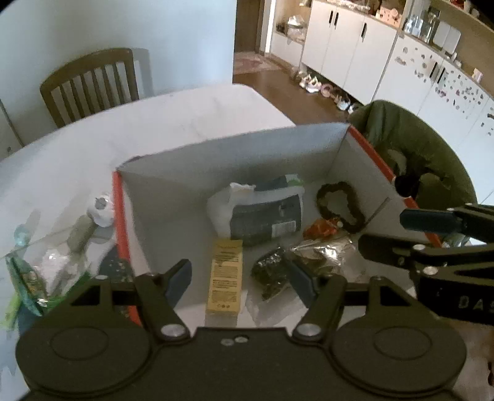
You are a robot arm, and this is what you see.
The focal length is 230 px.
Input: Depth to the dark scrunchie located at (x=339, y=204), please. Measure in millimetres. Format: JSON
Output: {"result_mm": 298}
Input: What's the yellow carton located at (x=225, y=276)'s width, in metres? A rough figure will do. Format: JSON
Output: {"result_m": 0.03}
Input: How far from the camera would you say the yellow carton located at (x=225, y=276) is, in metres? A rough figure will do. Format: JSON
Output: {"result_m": 0.22}
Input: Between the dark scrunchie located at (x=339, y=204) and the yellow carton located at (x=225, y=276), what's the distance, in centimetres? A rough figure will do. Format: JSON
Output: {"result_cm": 18}
